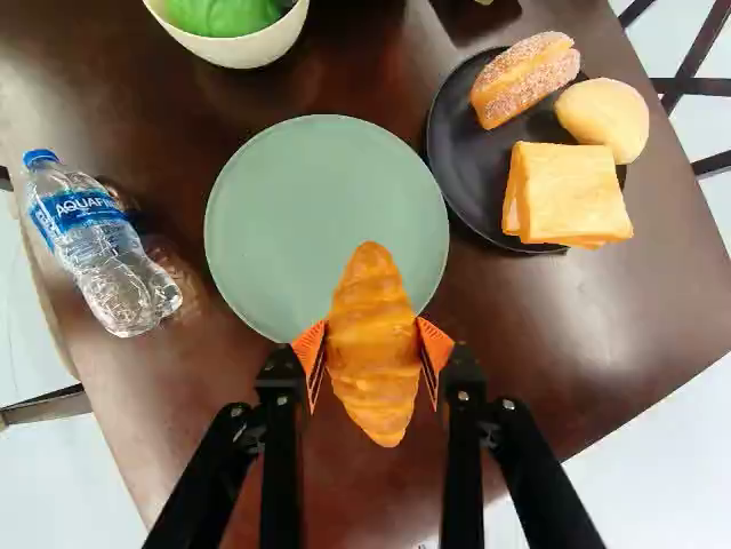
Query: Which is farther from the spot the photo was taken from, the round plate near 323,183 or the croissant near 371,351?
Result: round plate
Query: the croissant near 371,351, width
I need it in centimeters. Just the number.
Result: 5.7
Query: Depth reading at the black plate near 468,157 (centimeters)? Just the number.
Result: 32.6
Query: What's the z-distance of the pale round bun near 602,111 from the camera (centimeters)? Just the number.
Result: 29.1
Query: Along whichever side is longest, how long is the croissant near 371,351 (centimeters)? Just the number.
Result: 13.5
